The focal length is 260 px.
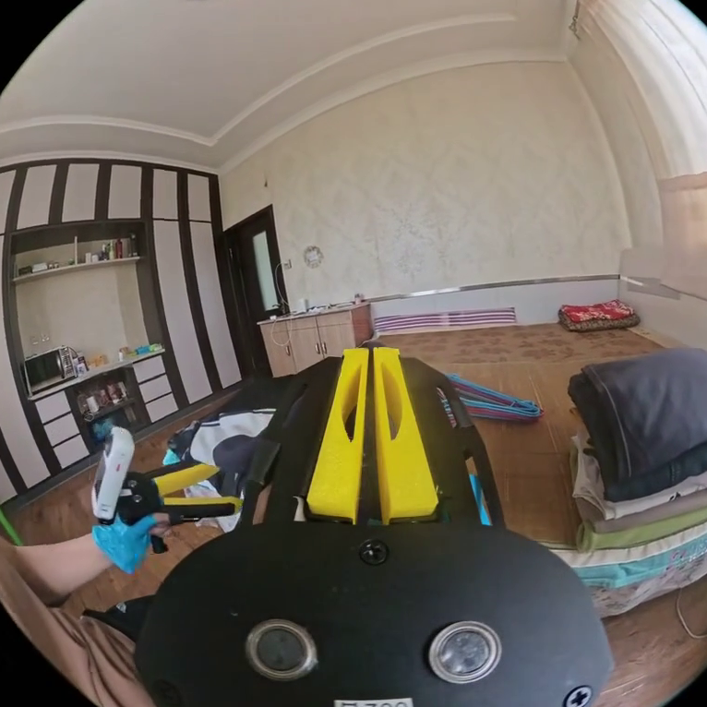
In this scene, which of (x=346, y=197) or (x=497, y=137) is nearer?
(x=497, y=137)

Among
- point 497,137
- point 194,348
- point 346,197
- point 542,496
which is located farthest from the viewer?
point 194,348

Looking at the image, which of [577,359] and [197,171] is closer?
[577,359]

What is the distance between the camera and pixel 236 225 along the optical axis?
374.6 centimetres

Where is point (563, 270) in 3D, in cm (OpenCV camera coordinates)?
(209.5, -83.2, 196.8)

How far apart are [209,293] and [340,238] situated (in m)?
2.310

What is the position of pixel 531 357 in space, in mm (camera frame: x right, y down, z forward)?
(1139, 30, 1414)

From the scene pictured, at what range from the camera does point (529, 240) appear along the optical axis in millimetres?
2058

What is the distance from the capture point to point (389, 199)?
8.547 feet

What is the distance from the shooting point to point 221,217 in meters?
3.837

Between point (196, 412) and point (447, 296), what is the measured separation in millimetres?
3701

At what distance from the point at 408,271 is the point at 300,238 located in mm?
1580

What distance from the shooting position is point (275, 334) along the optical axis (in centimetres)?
320.0

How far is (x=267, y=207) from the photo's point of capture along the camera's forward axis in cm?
339.3

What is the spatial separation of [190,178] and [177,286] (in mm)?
1878

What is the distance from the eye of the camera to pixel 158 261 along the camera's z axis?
2972 mm

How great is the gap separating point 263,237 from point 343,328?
2117 mm

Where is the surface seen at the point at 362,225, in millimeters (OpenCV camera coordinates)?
(86, -1513, 2843)

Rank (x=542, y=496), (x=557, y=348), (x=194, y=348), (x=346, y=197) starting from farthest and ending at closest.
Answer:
(x=194, y=348), (x=346, y=197), (x=557, y=348), (x=542, y=496)

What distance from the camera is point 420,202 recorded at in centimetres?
246.6

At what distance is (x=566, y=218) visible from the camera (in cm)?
179.9

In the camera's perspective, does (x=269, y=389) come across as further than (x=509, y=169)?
No

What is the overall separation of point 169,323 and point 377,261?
2987mm
